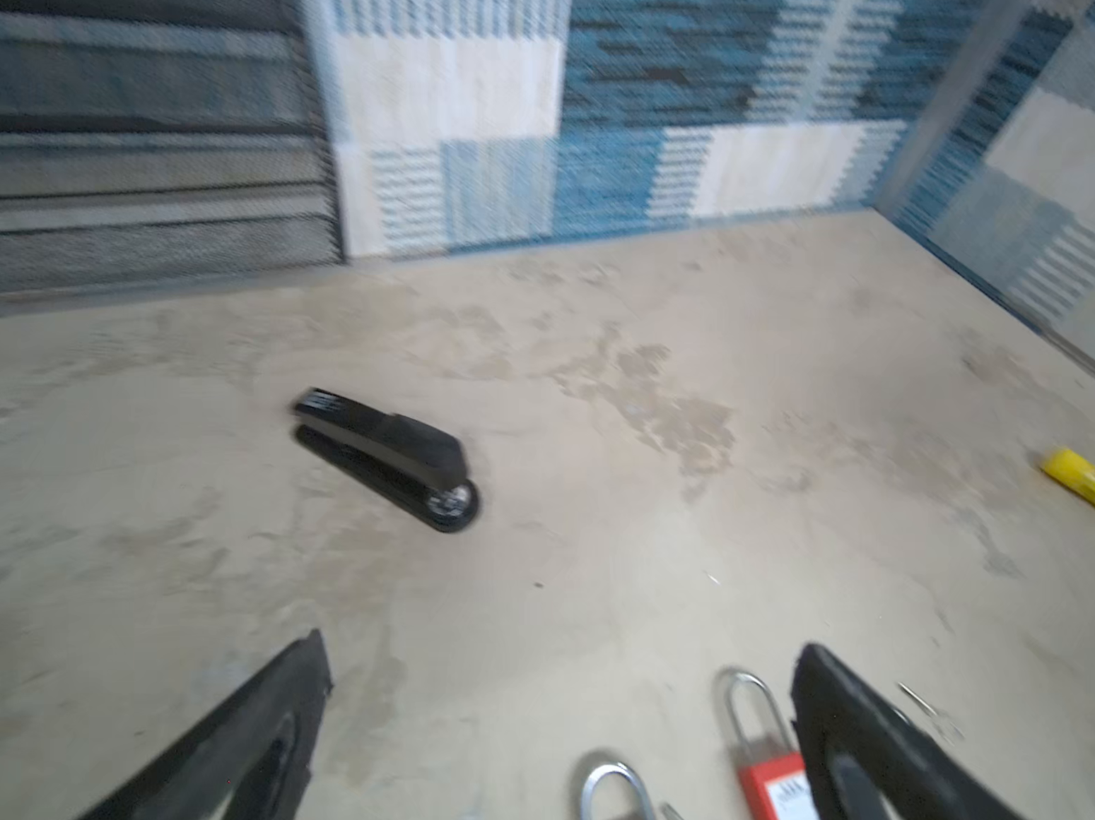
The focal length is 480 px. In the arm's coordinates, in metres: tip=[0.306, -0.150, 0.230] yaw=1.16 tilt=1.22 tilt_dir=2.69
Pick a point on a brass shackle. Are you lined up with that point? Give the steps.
Brass shackle: at (613, 792)
Spot straight below the gripper: (513, 801)
Offset right in the image ~ 0.054 m
Offset up in the image ~ 0.003 m
Image right, in the arm's axes = (cos(yaw), sin(yaw)) = (cos(1.16), sin(1.16)) = (0.399, 0.917)
Image up, in the arm's axes = (-sin(yaw), cos(yaw)) = (-0.917, 0.399)
Move = offset right * image right + offset up * image up = 0.054 * (0.399, 0.917) + 0.003 * (-0.917, 0.399) = (0.019, 0.051) m
Target = tip + move = (0.306, -0.150) + (0.019, 0.051) = (0.325, -0.099) m
Length of the move = sqrt(0.019**2 + 0.051**2) = 0.054 m
Lined up (within 0.02 m)? 0.054 >= 0.02, so no
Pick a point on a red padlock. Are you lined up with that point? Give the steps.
Red padlock: at (768, 770)
Spot straight below the gripper: (513, 801)
Offset right in the image ~ 0.135 m
Offset up in the image ~ 0.011 m
Image right, in the arm's axes = (cos(yaw), sin(yaw)) = (cos(1.16), sin(1.16)) = (0.399, 0.917)
Image up, in the arm's axes = (-sin(yaw), cos(yaw)) = (-0.917, 0.399)
Move = offset right * image right + offset up * image up = 0.135 * (0.399, 0.917) + 0.011 * (-0.917, 0.399) = (0.044, 0.128) m
Target = tip + move = (0.306, -0.150) + (0.044, 0.128) = (0.350, -0.022) m
Length of the move = sqrt(0.044**2 + 0.128**2) = 0.135 m
Lined up (within 0.02 m)? 0.135 >= 0.02, so no
